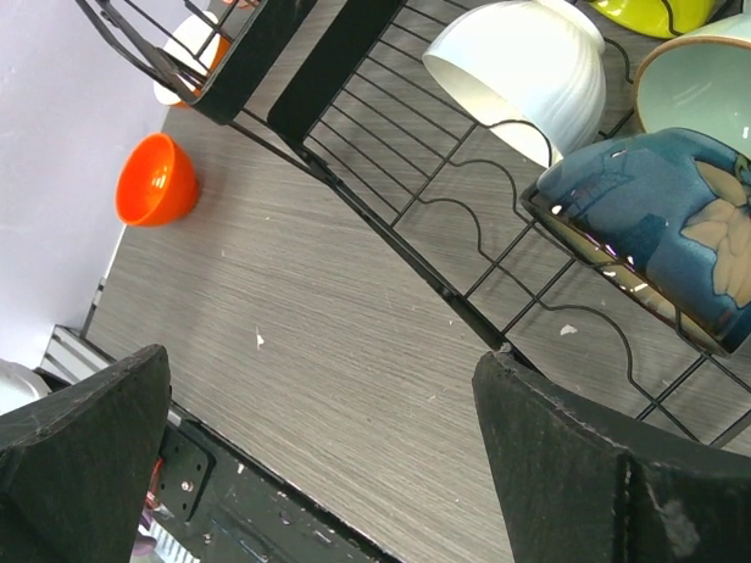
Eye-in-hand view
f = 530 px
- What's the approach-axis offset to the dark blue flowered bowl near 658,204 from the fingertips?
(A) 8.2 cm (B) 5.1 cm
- (A) 8.2 cm
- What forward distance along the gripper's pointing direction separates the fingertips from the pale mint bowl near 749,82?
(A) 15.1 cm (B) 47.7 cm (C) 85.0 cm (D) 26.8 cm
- (A) 15.1 cm
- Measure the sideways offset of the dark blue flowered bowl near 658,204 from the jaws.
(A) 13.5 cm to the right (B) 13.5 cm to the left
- (A) 13.5 cm to the right
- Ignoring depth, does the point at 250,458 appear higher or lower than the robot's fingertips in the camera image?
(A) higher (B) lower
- (B) lower
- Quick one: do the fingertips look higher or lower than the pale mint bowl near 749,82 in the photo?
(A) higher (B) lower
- (B) lower
